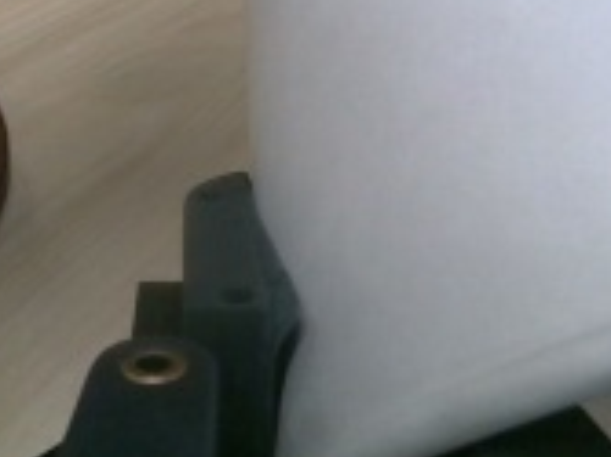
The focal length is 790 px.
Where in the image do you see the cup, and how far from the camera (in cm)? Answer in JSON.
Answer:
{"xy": [590, 82], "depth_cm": 7.3}

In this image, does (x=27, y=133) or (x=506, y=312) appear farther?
(x=27, y=133)

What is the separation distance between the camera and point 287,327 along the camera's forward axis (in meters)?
0.081

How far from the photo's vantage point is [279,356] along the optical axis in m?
0.082

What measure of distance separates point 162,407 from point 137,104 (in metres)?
0.203

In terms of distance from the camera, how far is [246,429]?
0.077m

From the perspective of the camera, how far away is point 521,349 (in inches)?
2.53

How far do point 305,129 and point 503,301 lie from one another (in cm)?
3.6

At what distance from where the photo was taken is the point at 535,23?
0.078m

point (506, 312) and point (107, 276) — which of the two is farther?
point (107, 276)

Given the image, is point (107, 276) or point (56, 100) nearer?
point (107, 276)

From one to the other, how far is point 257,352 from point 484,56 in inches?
1.42

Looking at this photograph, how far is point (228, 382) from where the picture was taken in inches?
3.03

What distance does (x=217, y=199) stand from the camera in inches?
3.98

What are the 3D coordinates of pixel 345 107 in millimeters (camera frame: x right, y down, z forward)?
(4, -14, 89)

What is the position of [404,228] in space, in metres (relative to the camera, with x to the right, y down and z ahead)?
(0.009, 0.000, 0.077)

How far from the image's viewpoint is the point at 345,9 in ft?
0.315
